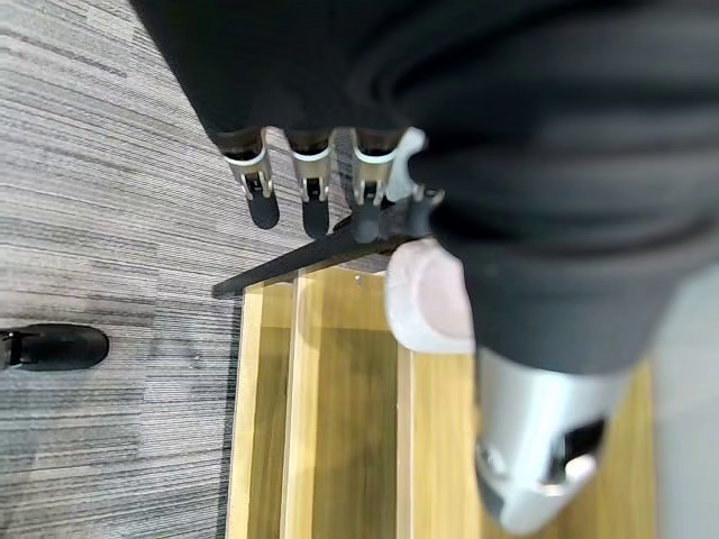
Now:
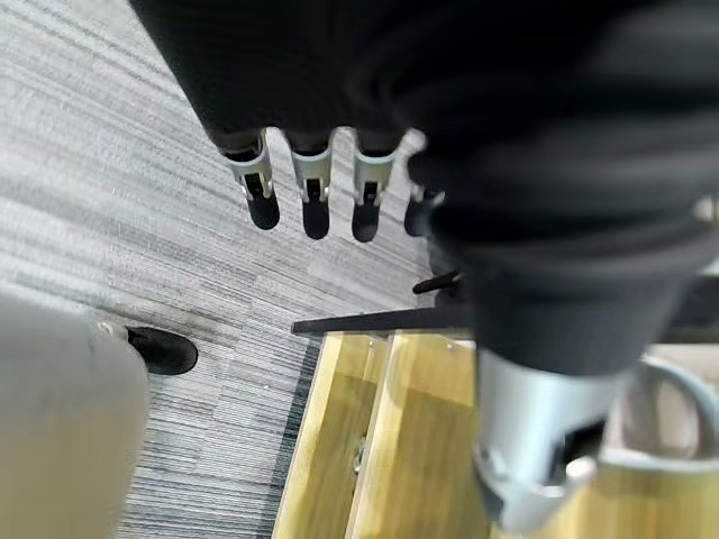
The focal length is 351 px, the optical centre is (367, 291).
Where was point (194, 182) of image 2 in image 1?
[54, 148]
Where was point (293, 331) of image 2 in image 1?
[214, 295]
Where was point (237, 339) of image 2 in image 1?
[152, 316]
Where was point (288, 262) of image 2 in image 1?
[191, 223]
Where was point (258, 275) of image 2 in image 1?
[160, 243]
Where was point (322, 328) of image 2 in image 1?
[241, 284]
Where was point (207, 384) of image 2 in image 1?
[129, 369]
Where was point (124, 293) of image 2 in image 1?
[1, 290]
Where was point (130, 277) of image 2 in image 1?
[2, 273]
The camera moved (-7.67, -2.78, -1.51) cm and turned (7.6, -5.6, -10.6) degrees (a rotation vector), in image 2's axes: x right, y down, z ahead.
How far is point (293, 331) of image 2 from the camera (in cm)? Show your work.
Match in image 1: (214, 295)
Lens distortion: small
Corrected for the turn = (214, 295) rotated by (-7.6, 5.6, 10.6) degrees = (250, 316)
Disparity in x = 250 − 293 = -43 px
Pixels from centre = 250 − 367 = -117 px
Depth = (focal length × move right − pixels from centre × move ahead) ÷ disparity = (351 × (-7.67) − (-117) × (-1.51)) ÷ (-43) = (-2692.17 − 176.67) ÷ (-43) = -2868.84 ÷ (-43) = 66.7 cm
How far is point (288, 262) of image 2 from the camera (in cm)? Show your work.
Match in image 1: (191, 223)
Lens distortion: small
Corrected for the turn = (191, 223) rotated by (-7.6, 5.6, 10.6) degrees = (245, 246)
Disparity in x = 245 − 288 = -43 px
Pixels from centre = 245 − 367 = -122 px
Depth = (focal length × move right − pixels from centre × move ahead) ÷ disparity = (351 × (-7.67) − (-122) × (-1.51)) ÷ (-43) = (-2692.17 − 184.22) ÷ (-43) = -2876.39 ÷ (-43) = 66.9 cm
